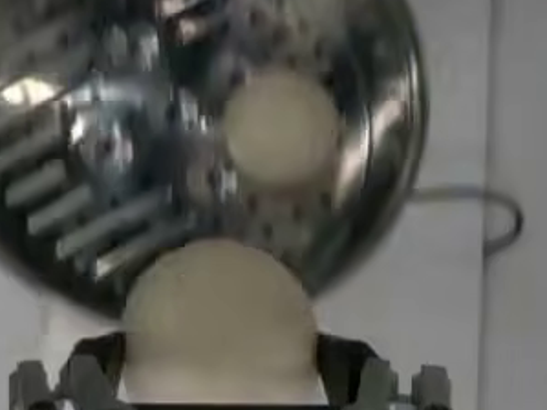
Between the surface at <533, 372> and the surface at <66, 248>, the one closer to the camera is the surface at <66, 248>.
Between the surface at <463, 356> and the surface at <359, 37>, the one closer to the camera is the surface at <359, 37>.
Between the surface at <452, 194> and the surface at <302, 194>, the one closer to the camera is the surface at <302, 194>.
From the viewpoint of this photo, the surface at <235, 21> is 0.42 m away.
